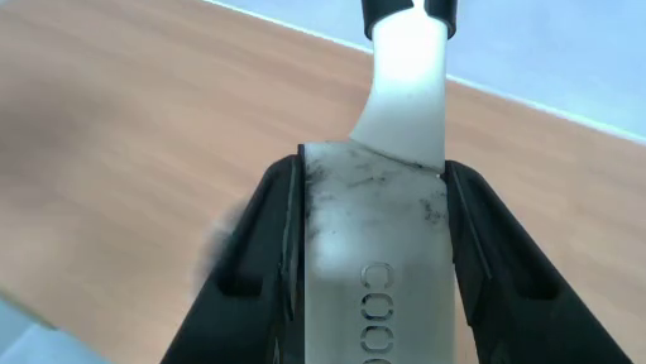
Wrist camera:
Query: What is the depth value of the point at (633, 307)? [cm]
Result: 45.0 centimetres
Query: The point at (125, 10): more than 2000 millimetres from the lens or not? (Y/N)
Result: N
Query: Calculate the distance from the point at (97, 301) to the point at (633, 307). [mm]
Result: 593 millimetres
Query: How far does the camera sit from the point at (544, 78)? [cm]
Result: 57.9 centimetres
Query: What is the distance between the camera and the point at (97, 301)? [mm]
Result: 454 millimetres
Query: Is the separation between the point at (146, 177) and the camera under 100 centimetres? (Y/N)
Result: Y
